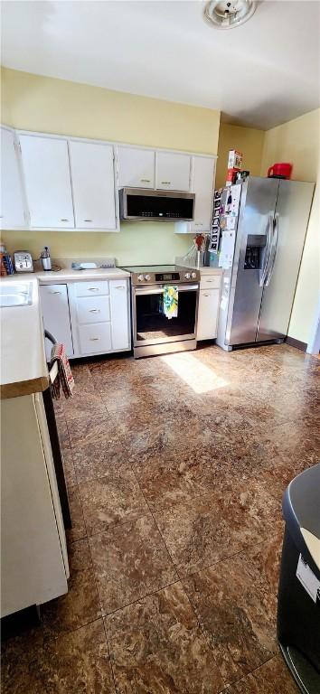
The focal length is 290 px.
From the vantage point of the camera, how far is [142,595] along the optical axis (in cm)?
109

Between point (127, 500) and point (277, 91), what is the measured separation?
11.8 feet

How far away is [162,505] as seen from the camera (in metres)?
1.45

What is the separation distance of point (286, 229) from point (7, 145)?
278 cm

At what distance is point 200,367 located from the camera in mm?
2980

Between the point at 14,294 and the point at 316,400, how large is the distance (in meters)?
2.48

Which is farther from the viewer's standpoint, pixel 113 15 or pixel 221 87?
pixel 221 87

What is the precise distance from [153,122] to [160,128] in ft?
0.30

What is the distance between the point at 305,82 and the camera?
2502 mm

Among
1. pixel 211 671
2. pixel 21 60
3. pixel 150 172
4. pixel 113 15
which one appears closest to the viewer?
pixel 211 671

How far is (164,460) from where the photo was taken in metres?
1.75

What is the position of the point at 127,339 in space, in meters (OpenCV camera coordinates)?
(-0.35, -0.08, 3.13)

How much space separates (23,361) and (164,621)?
1.02 m

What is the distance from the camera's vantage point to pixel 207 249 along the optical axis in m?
3.56

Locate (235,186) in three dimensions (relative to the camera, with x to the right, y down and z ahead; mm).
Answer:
(764, -1624, 2930)

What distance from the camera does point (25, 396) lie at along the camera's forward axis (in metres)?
0.74

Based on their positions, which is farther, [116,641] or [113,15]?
[113,15]

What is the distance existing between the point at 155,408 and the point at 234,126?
3.61 metres

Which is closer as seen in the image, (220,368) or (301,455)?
(301,455)

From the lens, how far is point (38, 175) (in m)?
2.62

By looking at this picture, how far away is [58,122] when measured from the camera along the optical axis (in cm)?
263

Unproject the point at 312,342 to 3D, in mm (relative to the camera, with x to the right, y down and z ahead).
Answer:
(1750, -57, 3326)

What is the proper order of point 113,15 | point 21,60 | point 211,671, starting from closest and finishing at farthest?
1. point 211,671
2. point 113,15
3. point 21,60
